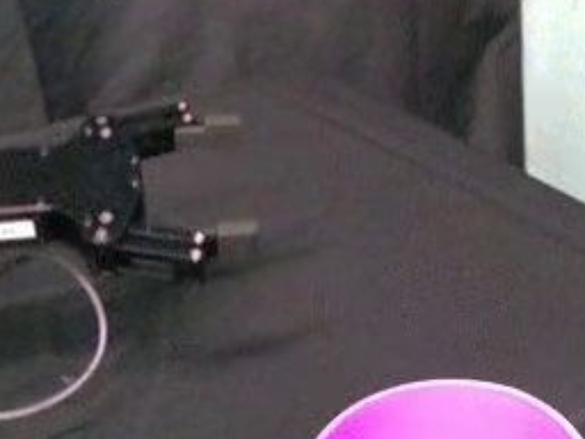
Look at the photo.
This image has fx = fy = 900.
- depth at the surface at [396, 72]: 38 in
- depth at the surface at [204, 161]: 29 in
- depth at the surface at [469, 360]: 18 in
- depth at the surface at [485, 53]: 41 in
